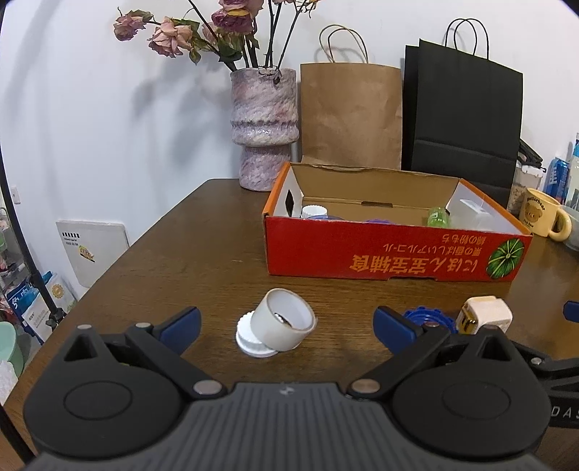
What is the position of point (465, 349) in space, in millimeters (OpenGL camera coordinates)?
(60, -36, -71)

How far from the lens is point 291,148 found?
57.5 centimetres

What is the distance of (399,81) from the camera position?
0.428 m

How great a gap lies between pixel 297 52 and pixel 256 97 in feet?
0.581

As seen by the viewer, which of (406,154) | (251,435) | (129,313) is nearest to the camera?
(251,435)

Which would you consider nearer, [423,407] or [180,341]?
[423,407]

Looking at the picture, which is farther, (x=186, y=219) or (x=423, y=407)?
(x=186, y=219)

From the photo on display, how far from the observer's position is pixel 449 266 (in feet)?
0.850

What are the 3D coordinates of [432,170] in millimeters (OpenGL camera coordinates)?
(275, 135, -446)

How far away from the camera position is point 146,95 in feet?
1.798

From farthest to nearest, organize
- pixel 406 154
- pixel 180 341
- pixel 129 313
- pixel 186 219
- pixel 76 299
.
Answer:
pixel 76 299 > pixel 406 154 > pixel 186 219 > pixel 129 313 > pixel 180 341

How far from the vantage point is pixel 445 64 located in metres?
0.352

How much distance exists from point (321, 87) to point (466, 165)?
1.067 ft

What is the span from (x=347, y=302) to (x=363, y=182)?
266 mm

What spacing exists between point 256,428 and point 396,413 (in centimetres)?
3.1

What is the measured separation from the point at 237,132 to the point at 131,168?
1.316 feet

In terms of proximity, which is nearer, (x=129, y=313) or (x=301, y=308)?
(x=301, y=308)

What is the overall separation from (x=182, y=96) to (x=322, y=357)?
626mm

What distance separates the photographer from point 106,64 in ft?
1.641

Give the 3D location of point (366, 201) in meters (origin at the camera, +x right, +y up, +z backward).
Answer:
(0.140, 0.073, -0.465)

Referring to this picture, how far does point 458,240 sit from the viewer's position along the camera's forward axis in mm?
240

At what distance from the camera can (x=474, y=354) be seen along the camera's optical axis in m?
0.066

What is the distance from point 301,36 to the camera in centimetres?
44.9
